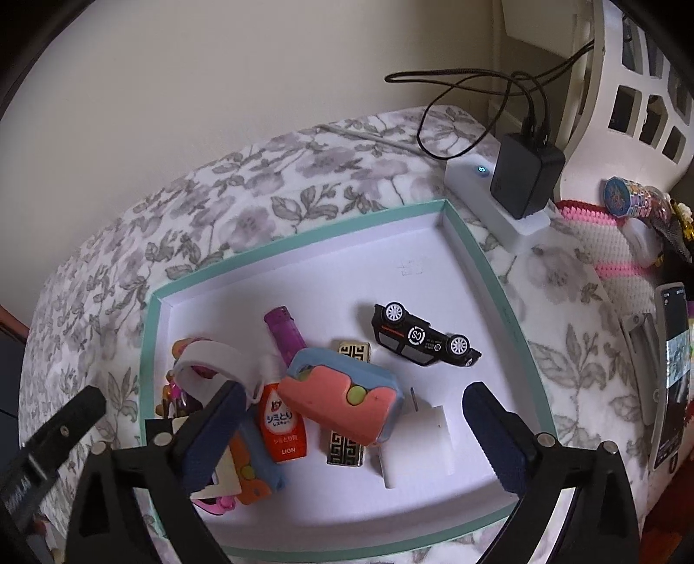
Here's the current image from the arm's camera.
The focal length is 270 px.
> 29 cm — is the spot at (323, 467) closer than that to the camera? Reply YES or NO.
YES
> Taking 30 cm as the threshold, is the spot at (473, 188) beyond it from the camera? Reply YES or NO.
NO
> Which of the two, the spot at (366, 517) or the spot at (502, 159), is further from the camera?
the spot at (502, 159)
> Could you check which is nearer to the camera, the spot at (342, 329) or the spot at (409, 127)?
the spot at (342, 329)
